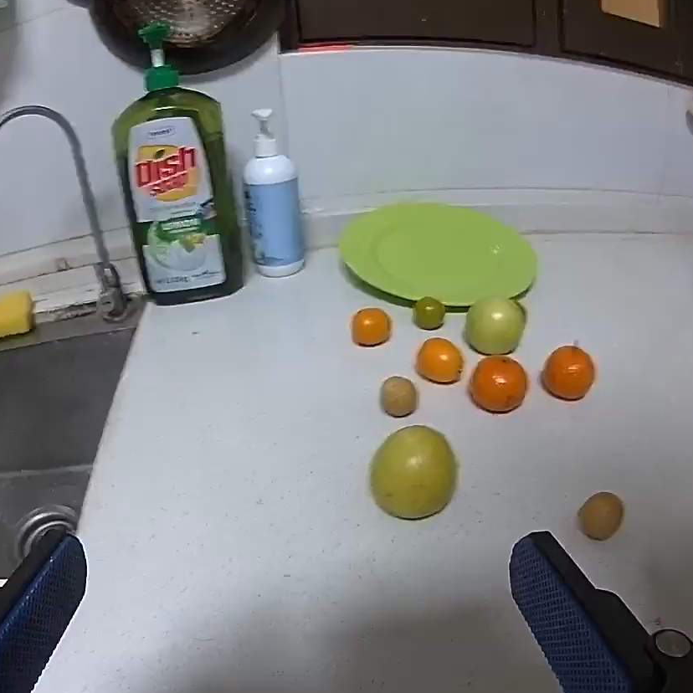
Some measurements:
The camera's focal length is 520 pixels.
With the gripper opened to 100 millimetres, will the large yellow-green fruit near [413, 471] fit between the fingers? Write 1 for yes and 0 for no.
1
depth of the green plate
Report lengths in mm. A rough figure will do.
The green plate sits about 549 millimetres away.
What's the 3D distance the dish soap bottle near [171, 135] to the large yellow-green fruit near [413, 471] in mm? A rough figure will do.
Straight line: 372 millimetres.
